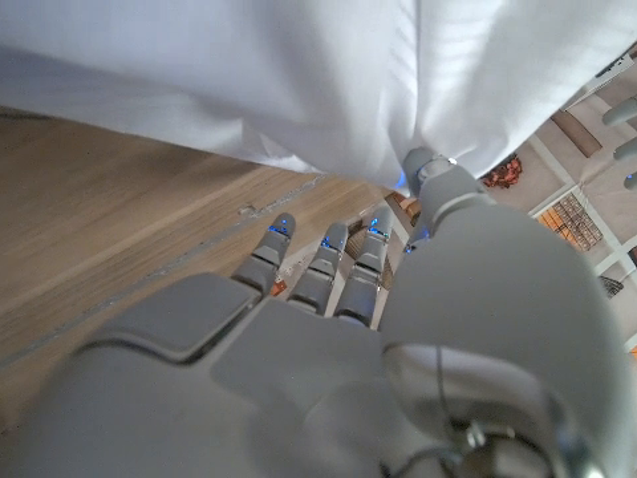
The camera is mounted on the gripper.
Prompt: between pixel (185, 263) and pixel (140, 144) which is further from camera
Use a full sentence.
Response: Of pixel (185, 263) and pixel (140, 144), the more remote from the camera is pixel (185, 263).

Prompt: between pixel (126, 156) and pixel (36, 275) which is further from camera
Use a full sentence.
Response: Of pixel (126, 156) and pixel (36, 275), the more remote from the camera is pixel (36, 275).

Prompt: between pixel (619, 142) and pixel (214, 260) which is further from camera
Use a full sentence.
Response: Of pixel (619, 142) and pixel (214, 260), the more remote from the camera is pixel (619, 142).

Prompt: How much is the distance from pixel (185, 263) to pixel (126, 156)? Roughly is fine. Use a full sentence.
Response: Pixel (185, 263) and pixel (126, 156) sit about 18 cm from each other.

Prompt: What's the distance to pixel (39, 201) from the camera position? Roughly is fine. Use a full sentence.
Response: From where the picture was taken, pixel (39, 201) is about 16 cm away.

